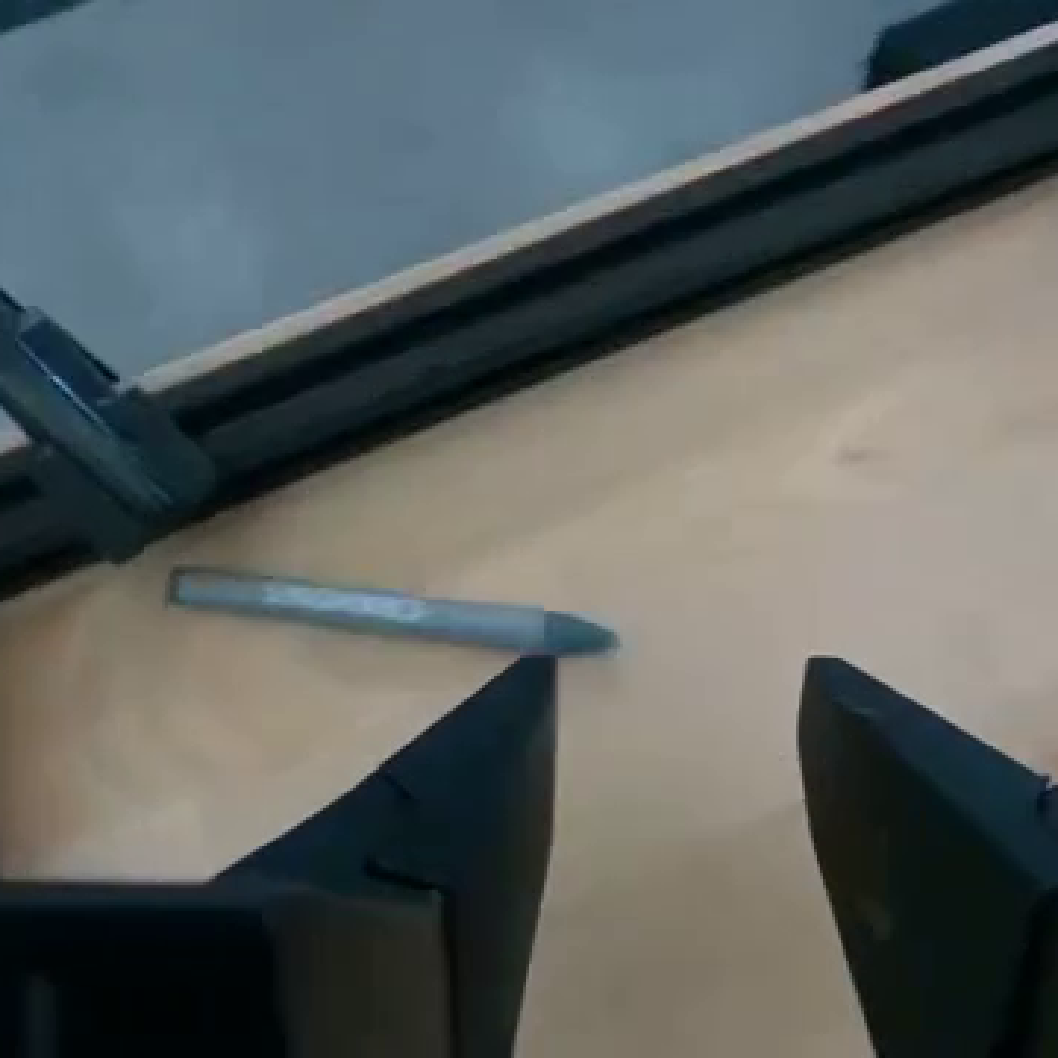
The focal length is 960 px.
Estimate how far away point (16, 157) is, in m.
1.258
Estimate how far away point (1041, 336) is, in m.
0.204
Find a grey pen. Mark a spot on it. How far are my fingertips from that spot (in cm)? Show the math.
Where the fingertips would meet: at (687, 704), depth ≈ 11.0 cm
Grey pen: at (386, 606), depth ≈ 18.9 cm
Ahead = object depth − fingertip depth = 18.9 − 11.0 = 7.9 cm
Right of the fingertips ≈ -5.2 cm
Down from the fingertips ≈ -0.5 cm
Straight-line distance = √(ahead² + right² + down²) = √(7.9² + (-5.2)² + (-0.5)²) = 9.5 cm
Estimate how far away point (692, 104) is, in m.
1.237
